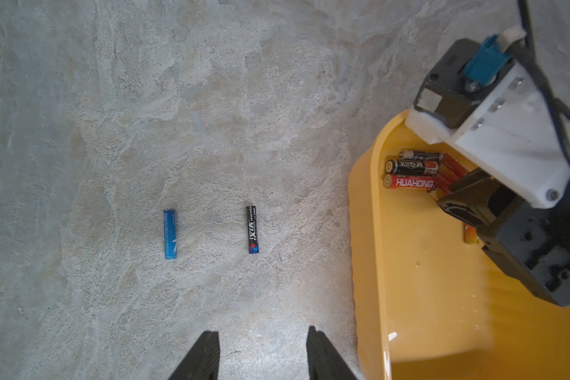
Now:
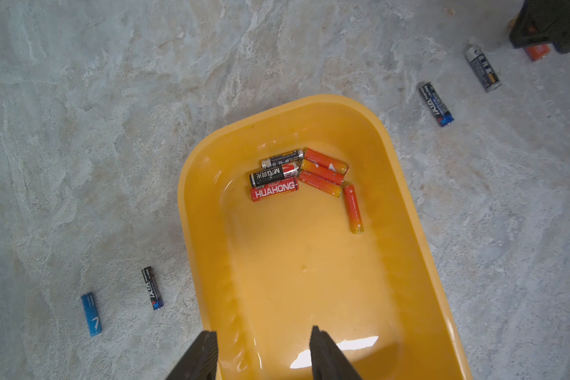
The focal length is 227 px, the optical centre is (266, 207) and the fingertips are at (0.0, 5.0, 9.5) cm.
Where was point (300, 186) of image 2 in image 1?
[436, 188]
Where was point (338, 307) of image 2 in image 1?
[438, 305]
